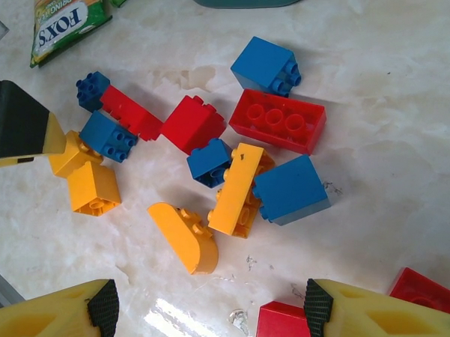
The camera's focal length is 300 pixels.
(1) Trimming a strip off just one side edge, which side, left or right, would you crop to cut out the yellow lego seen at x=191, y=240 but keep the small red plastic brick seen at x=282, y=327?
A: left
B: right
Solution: A
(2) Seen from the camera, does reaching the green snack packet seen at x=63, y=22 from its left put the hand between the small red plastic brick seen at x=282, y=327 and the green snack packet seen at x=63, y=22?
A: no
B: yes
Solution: A
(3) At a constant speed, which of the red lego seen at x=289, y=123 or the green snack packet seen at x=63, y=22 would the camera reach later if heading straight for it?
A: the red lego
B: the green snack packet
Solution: B
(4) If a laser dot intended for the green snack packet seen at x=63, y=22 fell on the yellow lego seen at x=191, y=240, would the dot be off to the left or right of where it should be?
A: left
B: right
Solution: B
